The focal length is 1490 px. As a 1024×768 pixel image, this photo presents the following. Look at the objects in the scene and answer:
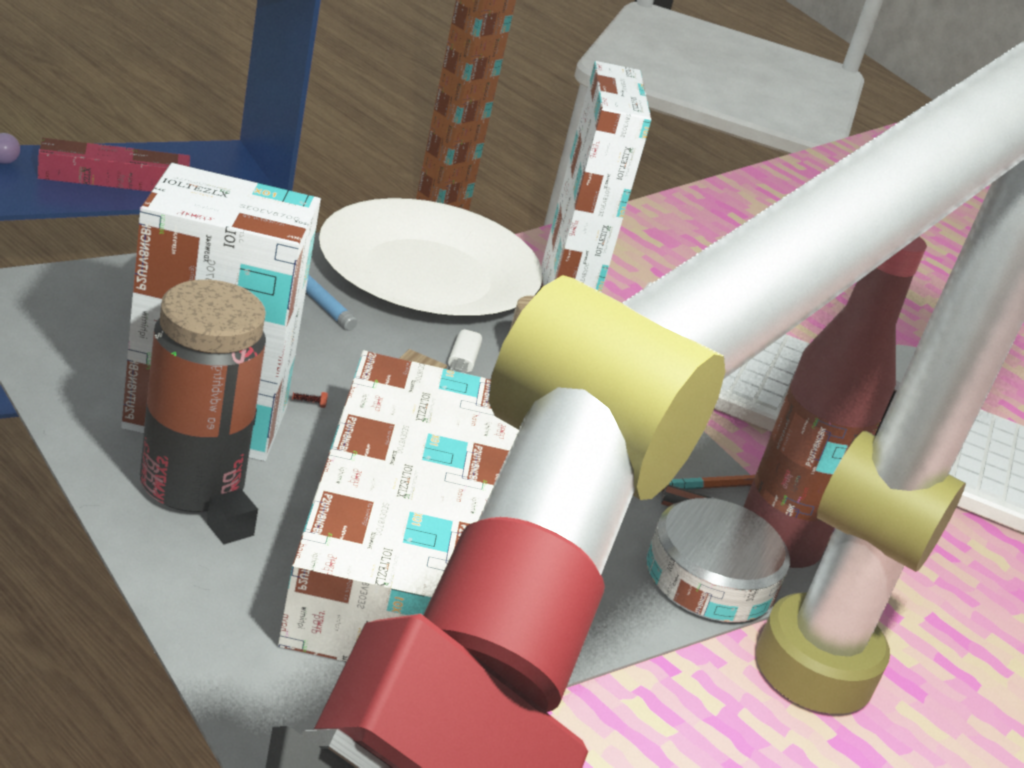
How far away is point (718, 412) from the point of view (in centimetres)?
111.3

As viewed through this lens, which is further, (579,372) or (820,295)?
(820,295)

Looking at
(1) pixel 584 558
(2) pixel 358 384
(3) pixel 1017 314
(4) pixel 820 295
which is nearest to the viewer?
(1) pixel 584 558

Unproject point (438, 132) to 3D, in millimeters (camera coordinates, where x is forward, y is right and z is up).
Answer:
(2698, -133, 457)

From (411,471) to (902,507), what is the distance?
278mm

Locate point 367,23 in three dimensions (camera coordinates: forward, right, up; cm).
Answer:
(355.2, -34.5, 86.2)

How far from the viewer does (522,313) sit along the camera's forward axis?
49.7cm

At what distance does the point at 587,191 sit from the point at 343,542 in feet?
1.262

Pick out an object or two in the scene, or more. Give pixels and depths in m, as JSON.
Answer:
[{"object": "bottle", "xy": [832, 406], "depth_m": 0.903}, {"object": "jar", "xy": [202, 393], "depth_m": 0.834}]

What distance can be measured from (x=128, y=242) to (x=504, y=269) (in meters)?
1.449

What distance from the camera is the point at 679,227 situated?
136.2 cm

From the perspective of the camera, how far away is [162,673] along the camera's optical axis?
1.722 metres

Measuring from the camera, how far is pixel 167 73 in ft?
10.096

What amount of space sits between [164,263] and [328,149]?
211.7cm

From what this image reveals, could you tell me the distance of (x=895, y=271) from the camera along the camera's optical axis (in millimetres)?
865

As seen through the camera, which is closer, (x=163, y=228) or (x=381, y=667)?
(x=381, y=667)

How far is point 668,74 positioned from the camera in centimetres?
238.3

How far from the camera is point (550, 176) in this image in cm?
306.4
